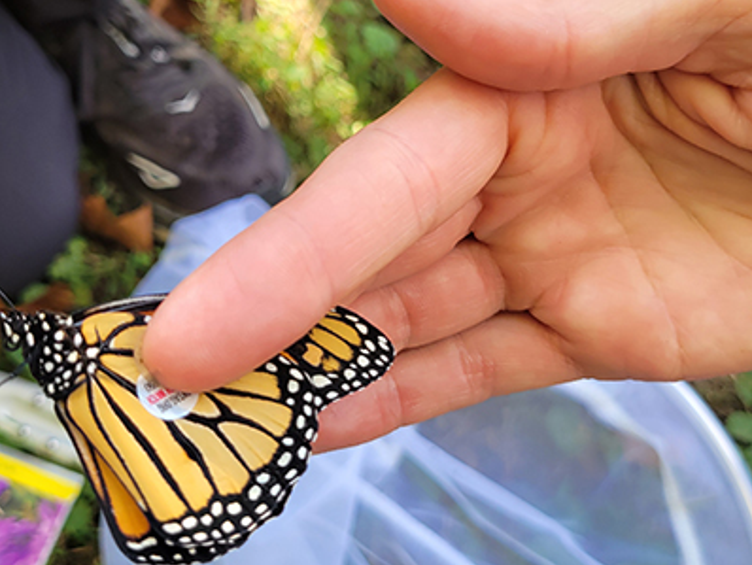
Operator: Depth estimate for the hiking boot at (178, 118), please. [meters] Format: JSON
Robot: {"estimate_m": 0.701}
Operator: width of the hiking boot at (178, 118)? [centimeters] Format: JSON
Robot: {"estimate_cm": 8.9}
